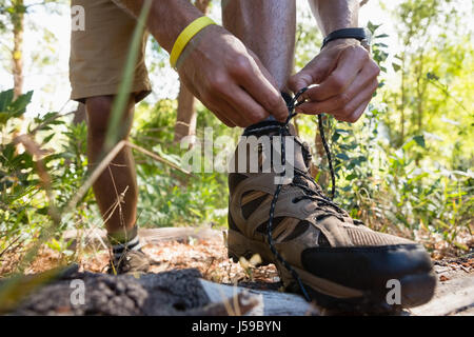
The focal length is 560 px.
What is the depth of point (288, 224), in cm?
68.7
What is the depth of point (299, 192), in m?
0.70
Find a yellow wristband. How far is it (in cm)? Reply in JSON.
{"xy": [188, 37], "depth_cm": 65.8}
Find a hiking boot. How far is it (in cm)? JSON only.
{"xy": [320, 237], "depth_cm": 64.9}
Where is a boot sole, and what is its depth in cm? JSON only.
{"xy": [337, 291], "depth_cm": 60.2}
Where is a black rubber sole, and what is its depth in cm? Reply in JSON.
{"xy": [370, 299], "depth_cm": 58.9}
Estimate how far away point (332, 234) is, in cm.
64.5
